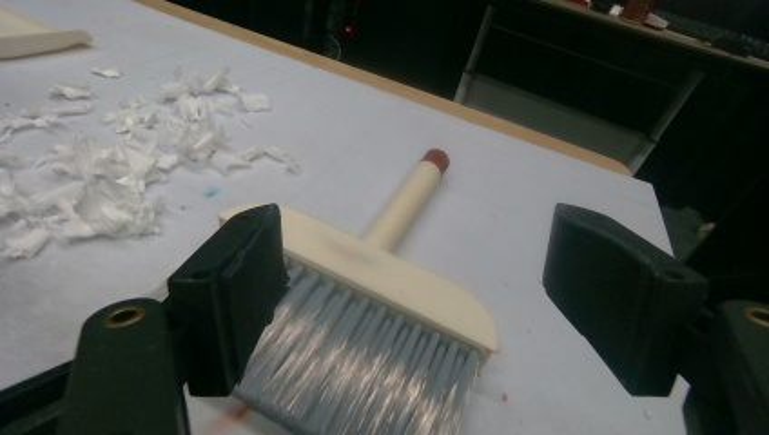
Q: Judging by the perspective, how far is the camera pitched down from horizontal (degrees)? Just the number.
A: 38
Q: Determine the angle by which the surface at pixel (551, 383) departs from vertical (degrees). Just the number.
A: 90
